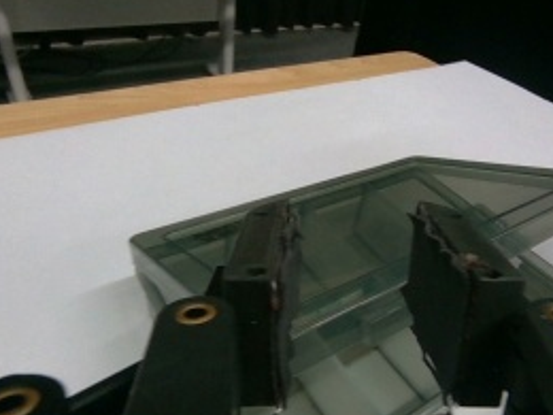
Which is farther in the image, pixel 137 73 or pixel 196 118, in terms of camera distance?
pixel 137 73

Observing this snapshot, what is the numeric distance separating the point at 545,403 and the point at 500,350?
0.60 inches

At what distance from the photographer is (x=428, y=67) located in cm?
61.7

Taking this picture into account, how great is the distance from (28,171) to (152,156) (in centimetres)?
8.4

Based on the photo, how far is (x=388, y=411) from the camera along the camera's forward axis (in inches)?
8.41

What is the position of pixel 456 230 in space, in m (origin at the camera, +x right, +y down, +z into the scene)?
(0.037, 0.005, 0.091)

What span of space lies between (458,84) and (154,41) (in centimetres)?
194.6

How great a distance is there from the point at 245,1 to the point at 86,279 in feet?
7.662

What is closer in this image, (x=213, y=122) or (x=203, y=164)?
(x=203, y=164)

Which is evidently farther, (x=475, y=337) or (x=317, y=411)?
(x=317, y=411)

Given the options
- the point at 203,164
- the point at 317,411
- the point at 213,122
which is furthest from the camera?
the point at 213,122

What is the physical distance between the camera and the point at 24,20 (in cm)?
158.2

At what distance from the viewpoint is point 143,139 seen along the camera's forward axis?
1.260ft

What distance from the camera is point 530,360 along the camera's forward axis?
0.214ft

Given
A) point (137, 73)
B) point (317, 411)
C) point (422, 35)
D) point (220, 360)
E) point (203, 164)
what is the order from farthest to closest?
point (137, 73)
point (422, 35)
point (203, 164)
point (317, 411)
point (220, 360)

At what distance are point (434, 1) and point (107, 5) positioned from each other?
3.693 feet

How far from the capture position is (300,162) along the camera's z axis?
1.249ft

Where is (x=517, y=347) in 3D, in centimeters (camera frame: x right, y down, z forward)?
(3.9, 2.2, 7.0)

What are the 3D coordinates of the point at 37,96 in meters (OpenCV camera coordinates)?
(-0.843, -0.390, 1.710)

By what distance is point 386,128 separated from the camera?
44.4cm

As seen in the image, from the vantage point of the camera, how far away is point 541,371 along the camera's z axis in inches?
2.42

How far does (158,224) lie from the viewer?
1.001 ft

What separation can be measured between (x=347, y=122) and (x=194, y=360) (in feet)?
1.330
